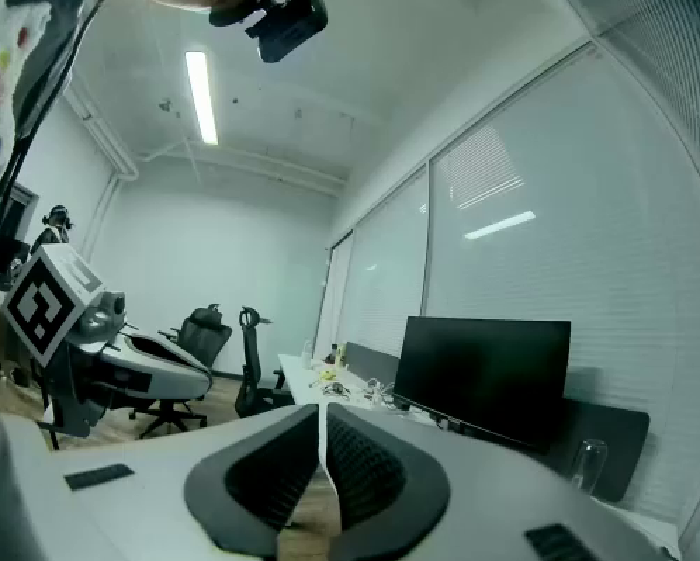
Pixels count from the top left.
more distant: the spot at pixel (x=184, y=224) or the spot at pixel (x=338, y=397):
the spot at pixel (x=184, y=224)
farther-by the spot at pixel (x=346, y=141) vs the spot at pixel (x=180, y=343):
1.33m
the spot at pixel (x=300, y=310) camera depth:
3.13m
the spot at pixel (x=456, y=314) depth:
0.97m
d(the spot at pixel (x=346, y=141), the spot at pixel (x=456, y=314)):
2.90m
